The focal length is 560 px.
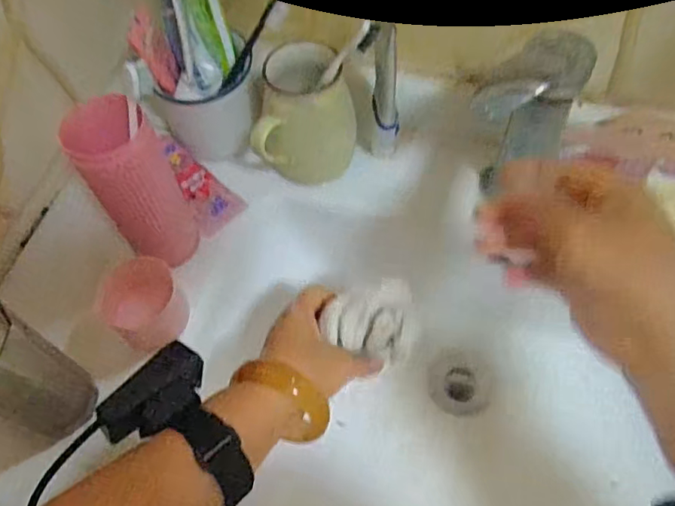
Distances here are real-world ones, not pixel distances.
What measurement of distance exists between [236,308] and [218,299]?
2.1 cm

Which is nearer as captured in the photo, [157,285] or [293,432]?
[293,432]

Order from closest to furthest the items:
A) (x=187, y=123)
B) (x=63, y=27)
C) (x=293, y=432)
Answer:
(x=293, y=432) < (x=63, y=27) < (x=187, y=123)

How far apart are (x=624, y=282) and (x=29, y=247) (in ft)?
1.560

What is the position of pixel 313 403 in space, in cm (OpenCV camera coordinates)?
(-1.6, 10.2, 38.0)

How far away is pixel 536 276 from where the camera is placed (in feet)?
0.990

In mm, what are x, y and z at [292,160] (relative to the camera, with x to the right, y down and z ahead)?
(-41, -83, 507)

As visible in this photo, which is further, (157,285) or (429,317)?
(429,317)

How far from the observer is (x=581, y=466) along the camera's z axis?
500mm

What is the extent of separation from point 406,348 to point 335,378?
0.181 m

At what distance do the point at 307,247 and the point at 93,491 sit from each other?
0.314 m

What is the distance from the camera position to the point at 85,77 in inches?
20.35

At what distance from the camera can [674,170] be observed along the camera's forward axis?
503mm

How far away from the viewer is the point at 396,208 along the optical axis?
0.575m

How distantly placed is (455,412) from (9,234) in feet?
1.468

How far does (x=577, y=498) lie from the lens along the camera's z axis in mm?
491

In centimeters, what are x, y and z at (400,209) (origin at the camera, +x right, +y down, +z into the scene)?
(6.4, -4.4, 57.6)

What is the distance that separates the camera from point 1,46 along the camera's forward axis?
1.426 ft

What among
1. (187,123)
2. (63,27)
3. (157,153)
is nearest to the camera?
(157,153)

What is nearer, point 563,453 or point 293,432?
point 293,432

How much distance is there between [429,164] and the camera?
56.4 centimetres

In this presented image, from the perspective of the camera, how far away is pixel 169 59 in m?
0.515

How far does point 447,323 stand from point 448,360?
1.48 inches
